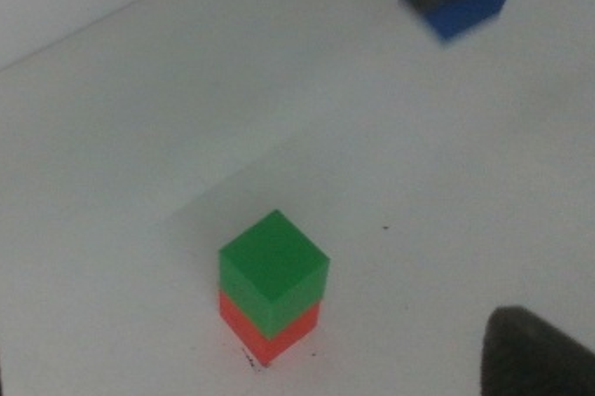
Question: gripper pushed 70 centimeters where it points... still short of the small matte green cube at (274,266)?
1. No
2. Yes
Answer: 1

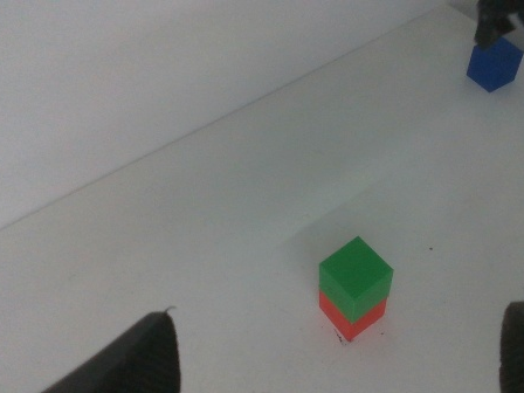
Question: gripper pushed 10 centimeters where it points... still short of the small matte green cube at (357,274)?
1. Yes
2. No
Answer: 1

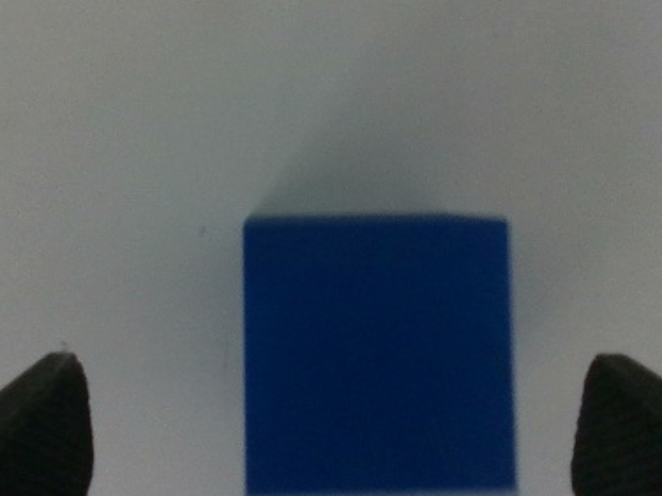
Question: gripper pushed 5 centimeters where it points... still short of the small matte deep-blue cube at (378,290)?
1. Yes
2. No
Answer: 2

